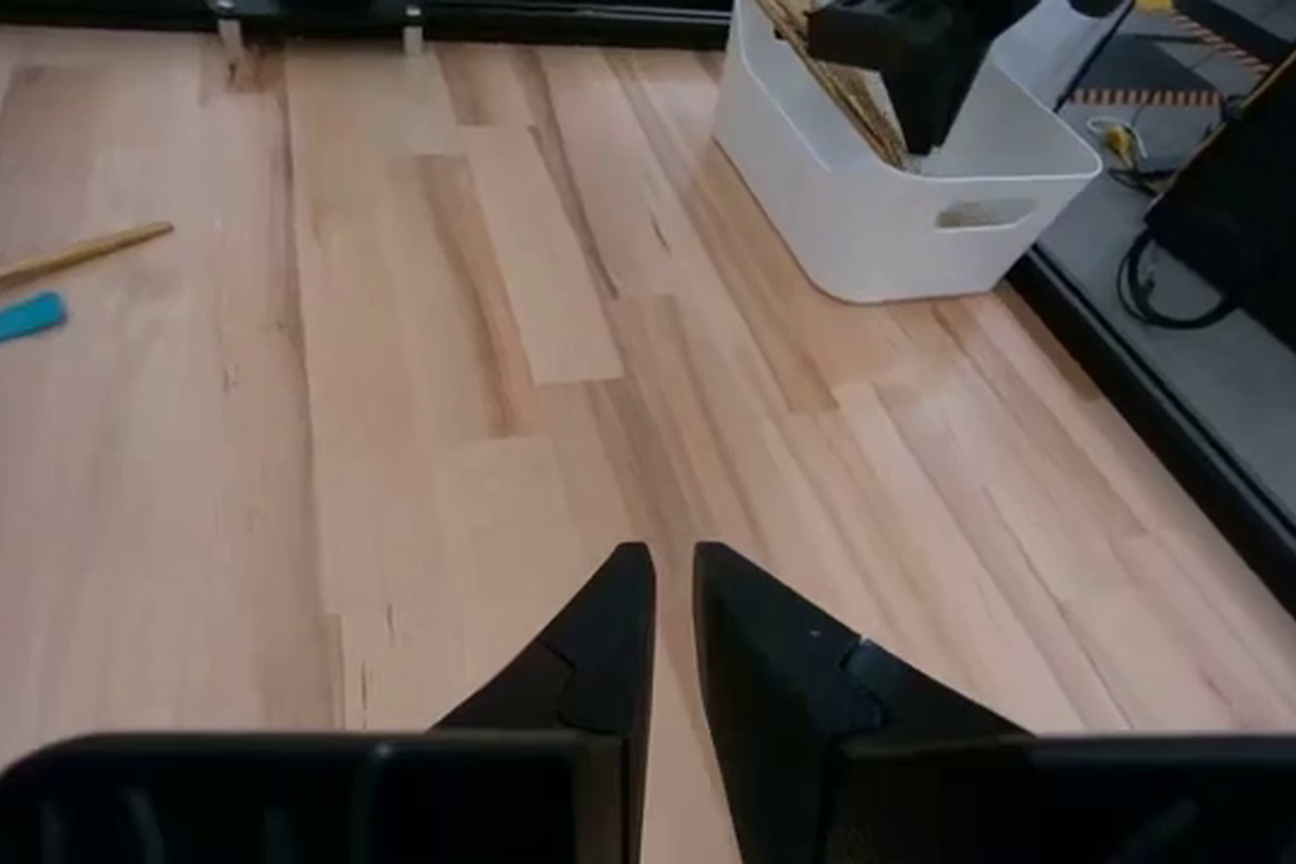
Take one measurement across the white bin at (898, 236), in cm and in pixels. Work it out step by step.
Physical size ≈ 19.7 cm
Edges: (716, 129), (1055, 218)
Size in the image = √((1055 - 716)² + (218 - 129)²) = 350 px
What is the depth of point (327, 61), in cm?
47.2
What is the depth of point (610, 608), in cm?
8.2
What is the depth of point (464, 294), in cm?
36.6
